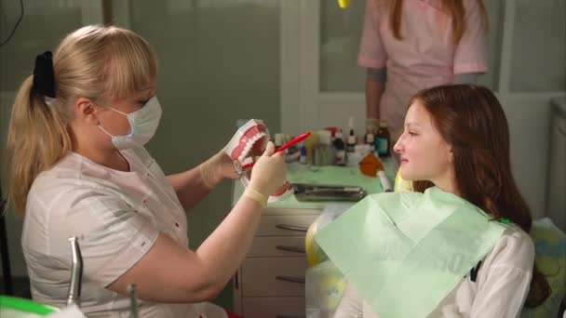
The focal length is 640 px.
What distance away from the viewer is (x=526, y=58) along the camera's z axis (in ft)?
9.34

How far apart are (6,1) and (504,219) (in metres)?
2.27

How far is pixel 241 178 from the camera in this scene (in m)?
1.67

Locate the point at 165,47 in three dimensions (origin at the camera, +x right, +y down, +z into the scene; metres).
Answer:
(-0.53, -0.50, 2.88)

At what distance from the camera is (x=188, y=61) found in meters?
2.89

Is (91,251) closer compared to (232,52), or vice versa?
(91,251)

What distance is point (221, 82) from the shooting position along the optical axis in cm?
292

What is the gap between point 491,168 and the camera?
1.38 metres

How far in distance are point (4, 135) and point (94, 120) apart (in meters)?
1.64

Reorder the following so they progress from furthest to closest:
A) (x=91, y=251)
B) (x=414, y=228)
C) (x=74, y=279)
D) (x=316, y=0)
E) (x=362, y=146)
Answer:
(x=316, y=0) > (x=362, y=146) > (x=414, y=228) > (x=91, y=251) > (x=74, y=279)

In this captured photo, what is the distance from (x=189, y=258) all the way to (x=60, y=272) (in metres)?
0.27

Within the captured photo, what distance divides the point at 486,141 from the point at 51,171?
912mm

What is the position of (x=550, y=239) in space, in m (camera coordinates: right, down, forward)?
(0.60, 0.18, 1.43)

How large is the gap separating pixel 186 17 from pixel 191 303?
1767 mm

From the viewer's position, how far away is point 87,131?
1.32m

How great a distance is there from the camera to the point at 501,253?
1.29 metres

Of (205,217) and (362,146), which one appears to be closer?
(362,146)

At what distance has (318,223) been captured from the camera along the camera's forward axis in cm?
167

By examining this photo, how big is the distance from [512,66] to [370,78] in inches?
30.6

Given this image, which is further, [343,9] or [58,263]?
[343,9]

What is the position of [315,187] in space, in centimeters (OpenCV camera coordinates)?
(10, 9, 201)

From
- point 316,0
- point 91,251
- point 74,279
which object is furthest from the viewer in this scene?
point 316,0

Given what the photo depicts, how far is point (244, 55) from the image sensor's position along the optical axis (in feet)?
9.48
